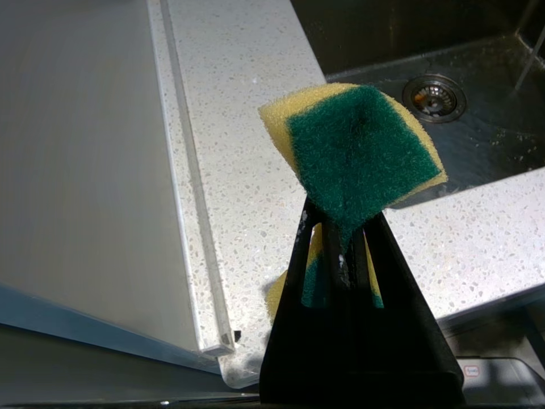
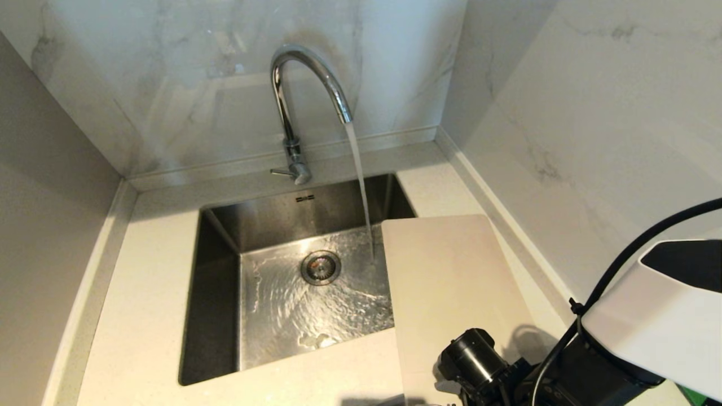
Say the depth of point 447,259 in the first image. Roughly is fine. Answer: 0.26 meters
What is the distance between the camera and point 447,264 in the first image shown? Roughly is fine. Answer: 0.26 meters
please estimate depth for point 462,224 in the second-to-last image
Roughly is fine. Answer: 0.27 meters
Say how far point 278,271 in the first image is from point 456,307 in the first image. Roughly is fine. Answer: 0.13 meters
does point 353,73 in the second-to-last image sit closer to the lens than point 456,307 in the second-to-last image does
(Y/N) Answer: N
